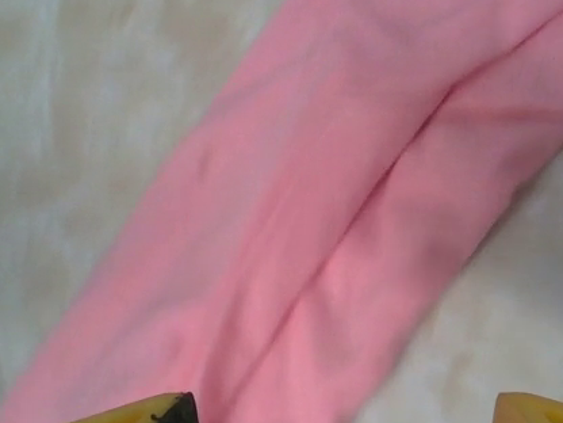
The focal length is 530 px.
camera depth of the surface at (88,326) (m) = 0.265
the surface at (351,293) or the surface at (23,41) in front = surface at (351,293)
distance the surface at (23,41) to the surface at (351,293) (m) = 0.290
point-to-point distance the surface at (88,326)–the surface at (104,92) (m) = 0.132
